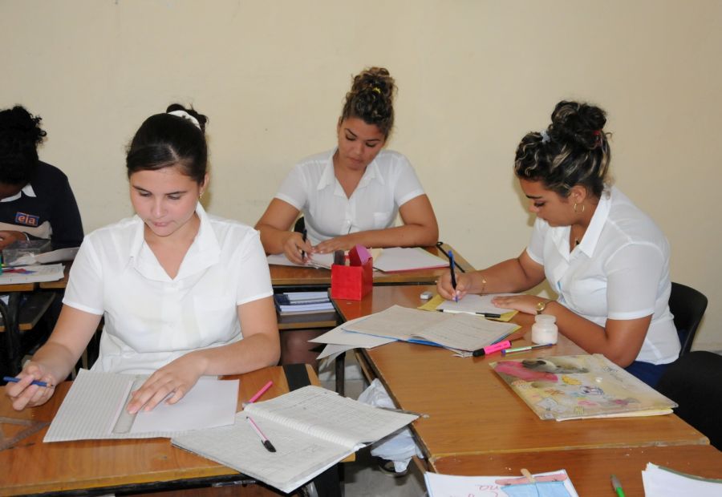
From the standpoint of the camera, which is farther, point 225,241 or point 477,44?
point 477,44

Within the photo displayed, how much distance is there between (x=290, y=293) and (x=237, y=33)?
1.64m

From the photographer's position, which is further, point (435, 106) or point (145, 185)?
point (435, 106)

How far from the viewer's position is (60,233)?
3.07m

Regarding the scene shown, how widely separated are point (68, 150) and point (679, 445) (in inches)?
128

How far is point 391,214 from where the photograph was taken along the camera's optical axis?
325cm

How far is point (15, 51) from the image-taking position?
11.3ft

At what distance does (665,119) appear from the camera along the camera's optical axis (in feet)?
13.2

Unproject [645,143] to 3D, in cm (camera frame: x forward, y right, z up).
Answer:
(405, 168, 62)

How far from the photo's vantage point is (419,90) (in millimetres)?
3832

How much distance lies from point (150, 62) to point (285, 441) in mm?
2766

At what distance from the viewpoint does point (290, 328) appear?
260 cm

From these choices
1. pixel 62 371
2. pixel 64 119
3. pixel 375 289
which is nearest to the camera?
pixel 62 371

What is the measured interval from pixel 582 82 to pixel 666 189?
0.85 metres

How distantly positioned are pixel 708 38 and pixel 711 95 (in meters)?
0.33

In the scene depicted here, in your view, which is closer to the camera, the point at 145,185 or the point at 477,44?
the point at 145,185

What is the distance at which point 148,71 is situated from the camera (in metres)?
3.56

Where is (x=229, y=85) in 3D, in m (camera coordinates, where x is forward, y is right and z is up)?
(3.65, -0.70, 0.87)

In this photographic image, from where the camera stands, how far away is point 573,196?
2.05m

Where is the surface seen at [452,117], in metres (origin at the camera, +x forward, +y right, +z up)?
(3.89, 0.52, 0.74)

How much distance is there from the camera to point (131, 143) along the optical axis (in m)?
1.72

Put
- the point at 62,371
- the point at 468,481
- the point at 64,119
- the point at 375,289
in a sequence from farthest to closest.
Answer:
the point at 64,119, the point at 375,289, the point at 62,371, the point at 468,481

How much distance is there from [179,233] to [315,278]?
826 millimetres
